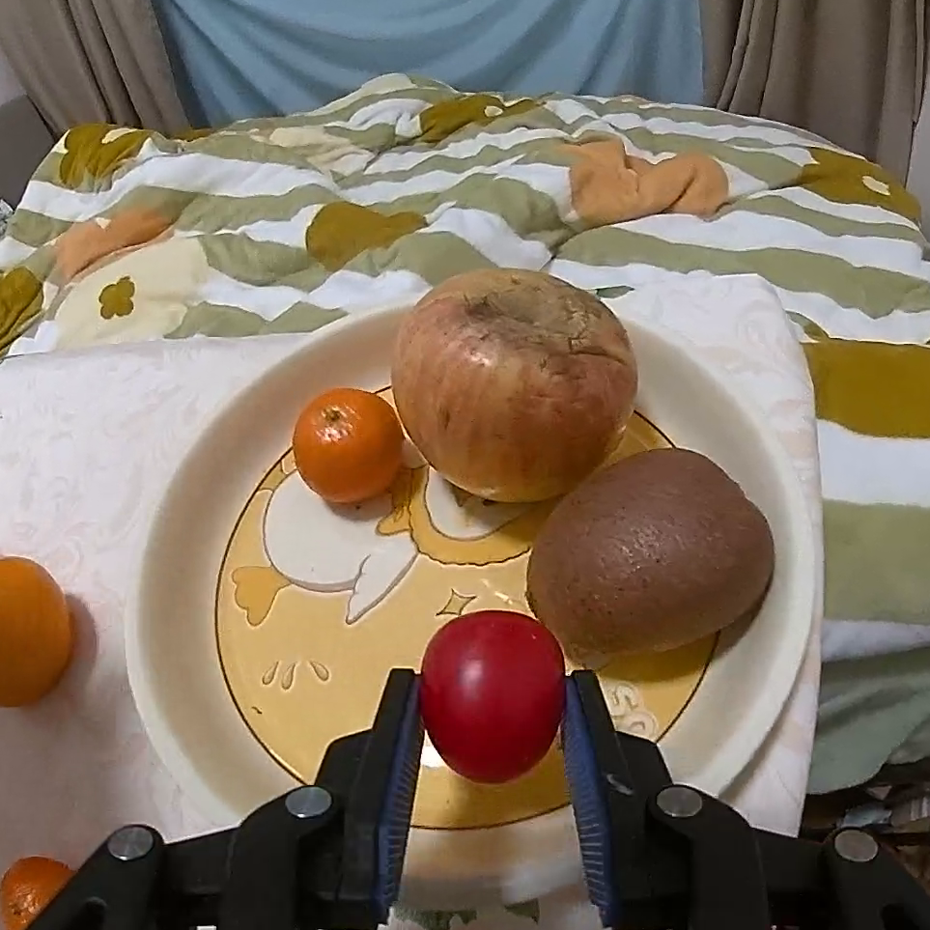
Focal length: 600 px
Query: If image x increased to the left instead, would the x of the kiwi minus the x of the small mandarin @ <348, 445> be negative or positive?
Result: negative
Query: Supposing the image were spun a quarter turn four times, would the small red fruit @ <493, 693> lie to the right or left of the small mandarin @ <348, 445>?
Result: right
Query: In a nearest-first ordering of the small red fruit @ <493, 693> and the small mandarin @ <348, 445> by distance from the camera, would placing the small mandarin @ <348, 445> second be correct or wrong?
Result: correct
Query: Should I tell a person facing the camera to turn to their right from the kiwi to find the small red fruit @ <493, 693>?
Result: yes
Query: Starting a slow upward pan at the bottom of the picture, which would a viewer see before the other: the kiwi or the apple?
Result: the kiwi
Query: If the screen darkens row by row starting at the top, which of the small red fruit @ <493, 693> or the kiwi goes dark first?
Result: the kiwi
